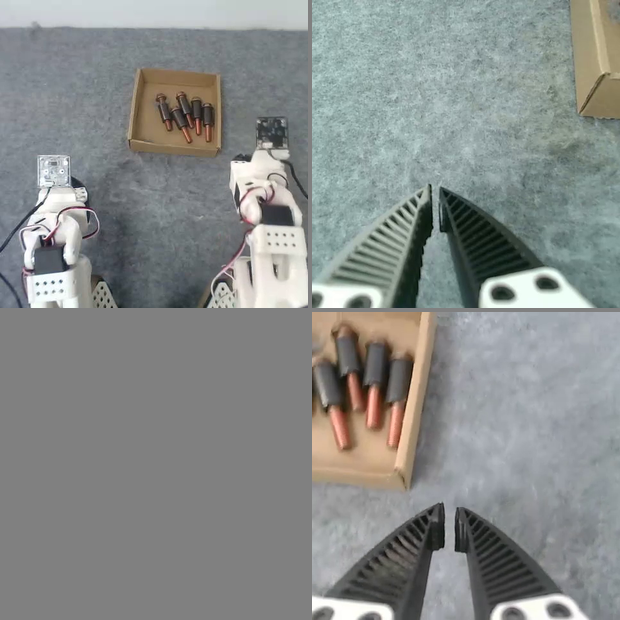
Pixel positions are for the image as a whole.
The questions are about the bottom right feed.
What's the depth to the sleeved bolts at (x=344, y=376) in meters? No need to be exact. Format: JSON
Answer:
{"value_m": 0.23}
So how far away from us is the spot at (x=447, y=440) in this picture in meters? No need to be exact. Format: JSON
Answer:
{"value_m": 0.22}
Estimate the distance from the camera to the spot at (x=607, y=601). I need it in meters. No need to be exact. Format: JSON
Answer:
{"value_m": 0.18}
